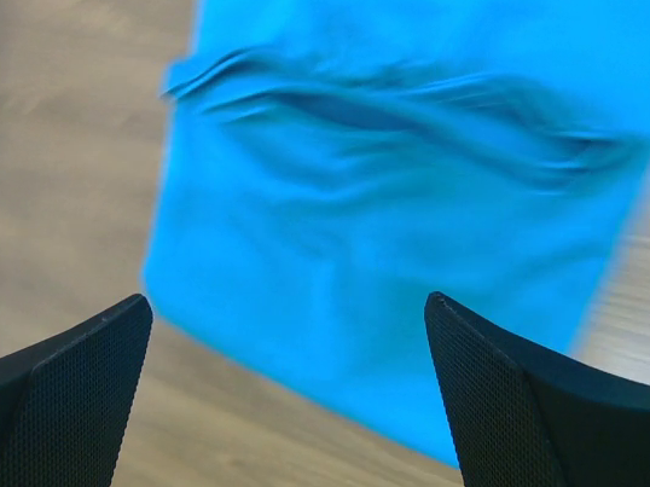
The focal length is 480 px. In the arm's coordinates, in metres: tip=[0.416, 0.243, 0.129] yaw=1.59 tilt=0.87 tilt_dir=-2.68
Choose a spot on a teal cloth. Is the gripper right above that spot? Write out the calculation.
Teal cloth: pixel (410, 122)
Where the gripper would land: (376, 261)
Offset right in the picture ≈ 0.014 m
Offset up in the picture ≈ 0.065 m
Picture right, in the arm's axes = (cos(yaw), sin(yaw)) = (cos(1.59), sin(1.59)) = (-0.019, 1.000)
Picture up, in the arm's axes = (-sin(yaw), cos(yaw)) = (-1.000, -0.019)
Move = offset right · picture right + offset up · picture up = 0.014 · (-0.019, 1.000) + 0.065 · (-1.000, -0.019) = (-0.065, 0.013) m
Target = tip + move = (0.416, 0.243) + (-0.065, 0.013) = (0.351, 0.256) m
Length of the move = √((-0.065)² + 0.013²) = 0.066 m
Lined up (within 0.02 m)? 0.066 ≥ 0.02, so no
